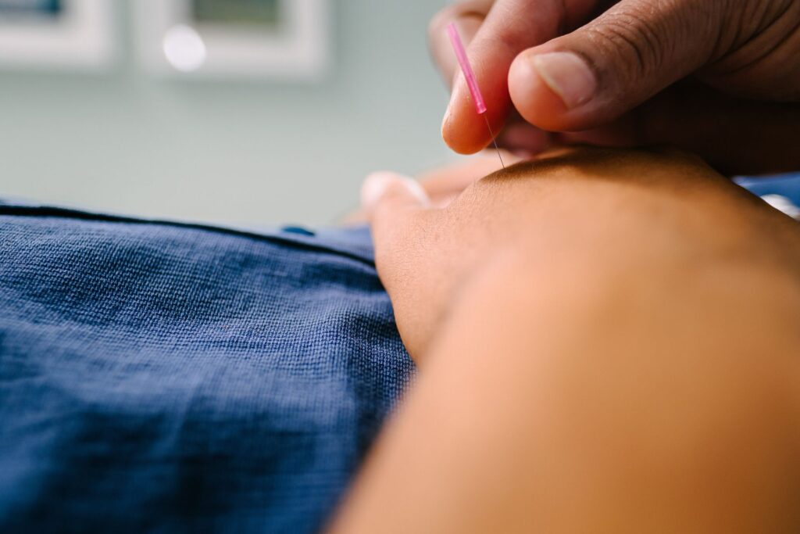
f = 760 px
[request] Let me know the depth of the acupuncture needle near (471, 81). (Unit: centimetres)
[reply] Around 11.0 cm
